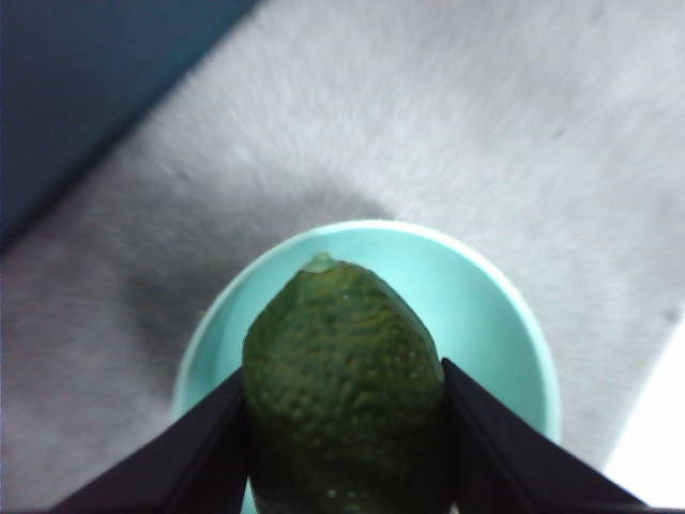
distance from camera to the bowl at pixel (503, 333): 0.173m
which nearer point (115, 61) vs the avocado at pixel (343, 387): the avocado at pixel (343, 387)
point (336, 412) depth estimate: 0.085m
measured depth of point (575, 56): 0.255m
